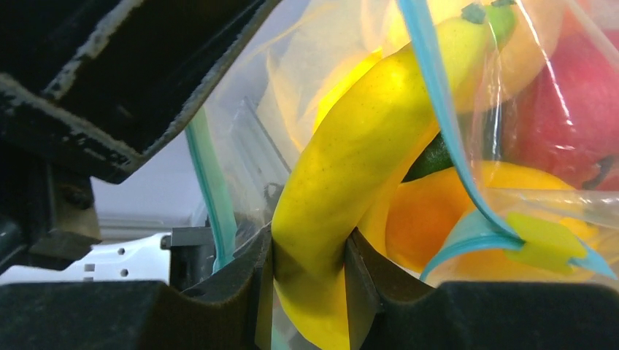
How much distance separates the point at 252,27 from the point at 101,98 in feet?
0.122

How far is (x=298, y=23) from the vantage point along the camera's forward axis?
1.427 feet

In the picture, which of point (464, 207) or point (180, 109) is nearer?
point (180, 109)

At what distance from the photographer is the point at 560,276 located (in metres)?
0.134

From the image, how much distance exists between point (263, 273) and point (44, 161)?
62mm

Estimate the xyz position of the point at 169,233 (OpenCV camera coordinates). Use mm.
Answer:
(-123, 46, 267)

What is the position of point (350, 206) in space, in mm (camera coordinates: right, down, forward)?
(13, 10, 114)

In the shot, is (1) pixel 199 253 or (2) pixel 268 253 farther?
(1) pixel 199 253

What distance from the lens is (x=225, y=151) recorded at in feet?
1.869

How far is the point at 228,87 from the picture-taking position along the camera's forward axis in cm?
52.5

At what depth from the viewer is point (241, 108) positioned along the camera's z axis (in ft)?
1.784

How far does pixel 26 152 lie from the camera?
6.1 centimetres

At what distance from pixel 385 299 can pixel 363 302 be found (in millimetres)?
26

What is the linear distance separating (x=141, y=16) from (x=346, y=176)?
7.2cm

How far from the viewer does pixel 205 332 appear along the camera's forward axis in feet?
0.169

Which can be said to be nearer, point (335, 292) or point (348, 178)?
point (348, 178)

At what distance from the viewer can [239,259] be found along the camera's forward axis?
9.9 centimetres

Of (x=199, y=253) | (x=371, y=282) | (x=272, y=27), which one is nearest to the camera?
(x=371, y=282)

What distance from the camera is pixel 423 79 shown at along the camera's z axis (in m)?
0.094

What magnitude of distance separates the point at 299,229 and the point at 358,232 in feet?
0.081

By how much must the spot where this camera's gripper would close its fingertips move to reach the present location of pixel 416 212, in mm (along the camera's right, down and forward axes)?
(53, -9, 11)

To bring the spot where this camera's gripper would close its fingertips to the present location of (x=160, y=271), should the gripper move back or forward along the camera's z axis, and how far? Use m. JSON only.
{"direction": "forward", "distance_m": 0.108}

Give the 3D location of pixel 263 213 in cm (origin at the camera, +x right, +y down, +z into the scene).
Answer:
(-7.4, 4.9, 45.5)

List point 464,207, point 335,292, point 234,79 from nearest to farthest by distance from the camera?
point 335,292 → point 464,207 → point 234,79

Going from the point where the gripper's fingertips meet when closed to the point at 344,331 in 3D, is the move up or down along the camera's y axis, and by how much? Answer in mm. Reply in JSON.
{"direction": "down", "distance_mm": 40}

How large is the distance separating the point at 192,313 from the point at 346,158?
7.1 centimetres

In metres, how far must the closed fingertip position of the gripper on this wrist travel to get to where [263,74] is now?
0.408
